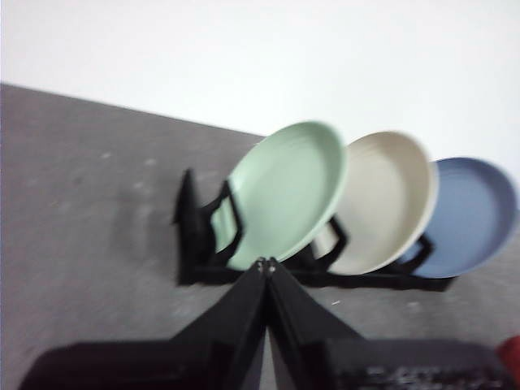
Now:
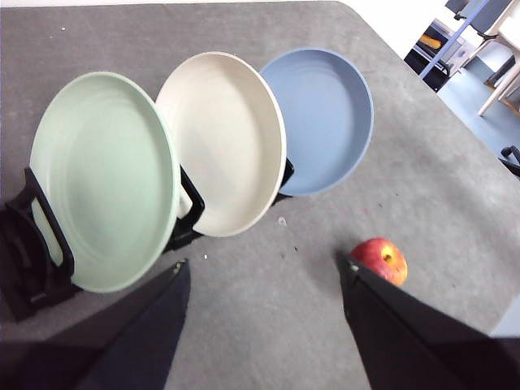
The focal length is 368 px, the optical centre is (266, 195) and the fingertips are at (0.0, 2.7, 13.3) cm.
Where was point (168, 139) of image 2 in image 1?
[342, 167]
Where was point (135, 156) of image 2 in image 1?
[307, 180]
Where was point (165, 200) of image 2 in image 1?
[321, 208]
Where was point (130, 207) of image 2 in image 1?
[292, 215]
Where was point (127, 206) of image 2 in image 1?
[290, 215]
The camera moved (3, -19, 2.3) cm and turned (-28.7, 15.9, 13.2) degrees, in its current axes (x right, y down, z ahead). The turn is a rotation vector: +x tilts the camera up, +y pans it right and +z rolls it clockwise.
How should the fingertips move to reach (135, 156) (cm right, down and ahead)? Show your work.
Match in image 1: (307, 180)
Lens distortion: small
With the camera's turn undone = (307, 180) rotated by (28.7, -15.9, -13.2) degrees = (171, -25)
Disparity in y = -25 - 156 = -181 px
Pixels from centre = -25 - 195 = -220 px
Depth = (focal length · move down - pixels from centre · move ahead) / disparity = (368 · (-19) - (-220) · 2.3) / (-181) = (-6992 - (-506)) / (-181) = -6486 / (-181) = 35.8 cm
Right of the camera = (x - centre x) · depth / focal length = (135 - 266) · 35.8 / 368 = -12.7 cm
Down from the camera = (y - centre y) · depth / focal length = (156 - 195) · 35.8 / 368 = -3.8 cm
Offset = (right, down, depth) - fingertips = (-12.7, -3.8, 35.8) - (0.0, 2.7, 13.3) = (-12.7, -6.5, 22.5) cm
Between the fingers? no
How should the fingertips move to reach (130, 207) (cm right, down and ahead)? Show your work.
Match in image 1: (292, 215)
Lens distortion: small
With the camera's turn undone = (292, 215) rotated by (28.7, -15.9, -13.2) degrees = (165, 23)
Disparity in y = 23 - 207 = -184 px
Pixels from centre = 23 - 195 = -172 px
Depth = (focal length · move down - pixels from centre · move ahead) / disparity = (368 · (-19) - (-172) · 2.3) / (-184) = (-6992 - (-395.6)) / (-184) = -6596.4 / (-184) = 35.9 cm
Right of the camera = (x - centre x) · depth / focal length = (130 - 266) · 35.9 / 368 = -13.3 cm
Down from the camera = (y - centre y) · depth / focal length = (207 - 195) · 35.9 / 368 = 1.2 cm
Offset = (right, down, depth) - fingertips = (-13.3, 1.2, 35.9) - (0.0, 2.7, 13.3) = (-13.3, -1.5, 22.6) cm
Between the fingers? no
